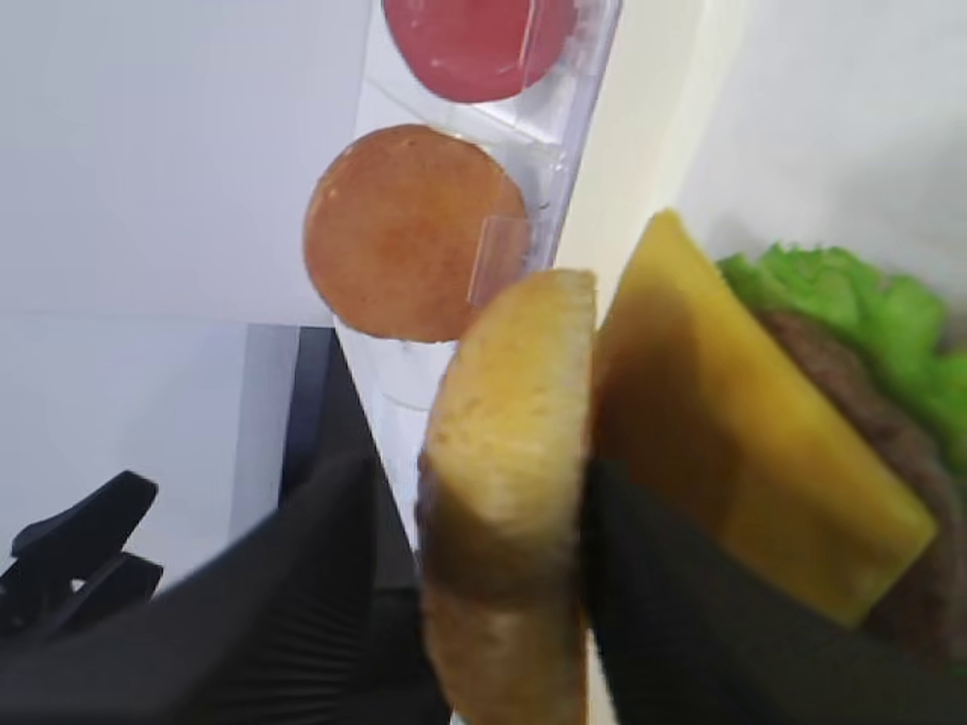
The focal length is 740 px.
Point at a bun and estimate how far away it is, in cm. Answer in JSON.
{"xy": [505, 574], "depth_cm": 10.9}
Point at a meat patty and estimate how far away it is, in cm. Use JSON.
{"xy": [878, 422], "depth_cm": 11.7}
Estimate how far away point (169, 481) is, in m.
1.149
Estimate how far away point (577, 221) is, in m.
0.253
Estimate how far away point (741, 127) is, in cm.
21.0
